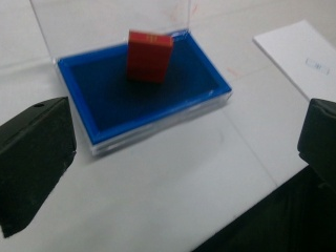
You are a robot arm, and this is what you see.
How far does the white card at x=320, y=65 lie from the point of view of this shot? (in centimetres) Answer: 27.9 cm
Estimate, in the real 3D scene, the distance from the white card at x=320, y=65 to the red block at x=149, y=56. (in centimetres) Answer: 23.1 cm
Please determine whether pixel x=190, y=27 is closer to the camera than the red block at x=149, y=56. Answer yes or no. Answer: no
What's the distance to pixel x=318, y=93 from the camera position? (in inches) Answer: 10.0 in
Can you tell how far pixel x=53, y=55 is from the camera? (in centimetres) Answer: 21.0 cm
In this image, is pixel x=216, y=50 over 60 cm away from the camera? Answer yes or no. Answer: no
